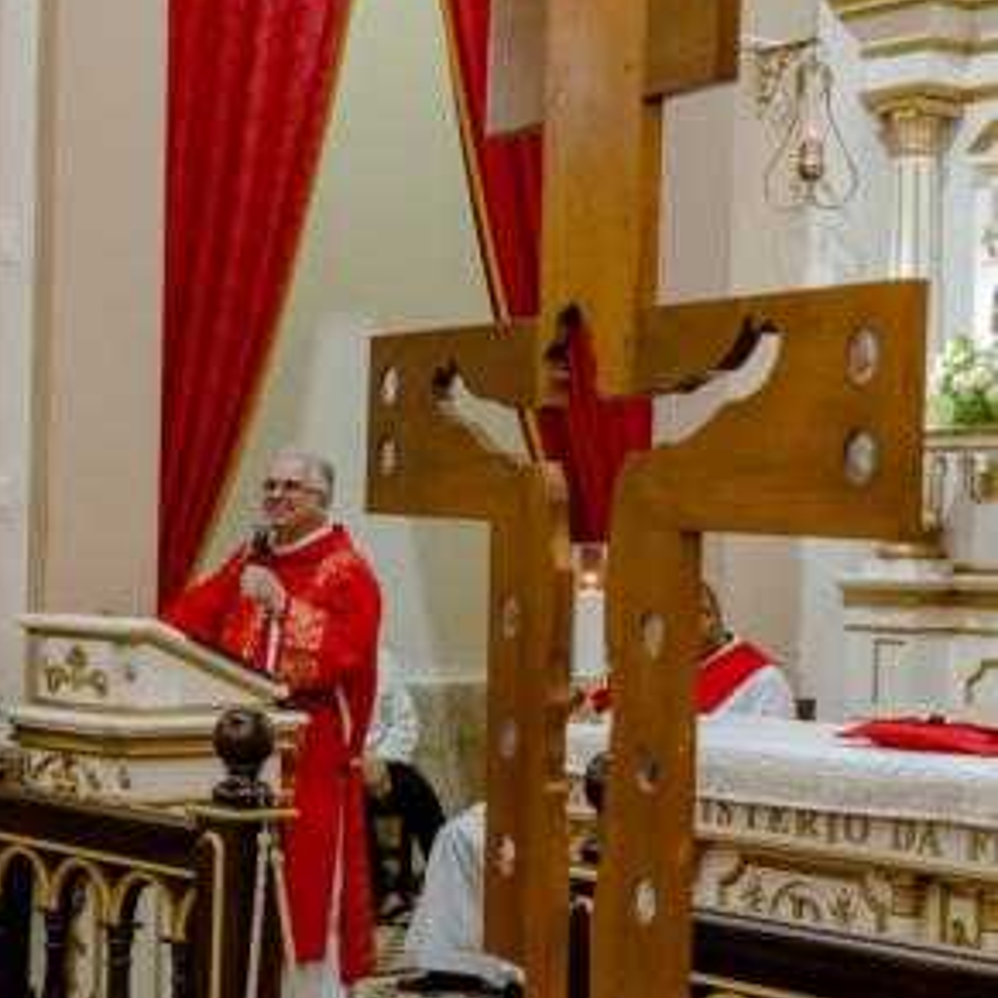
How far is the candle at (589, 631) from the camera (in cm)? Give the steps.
Opposite edges: (589, 588), (588, 684)
True size: about 31.2 cm
Size in the image = sqrt((589 - 588)^2 + (684 - 588)^2) = 96 px
Focal length: about 2590 px
Depth = focal length * true size / size in the image = 2590 * 31.2 / 96 = 841.8 cm
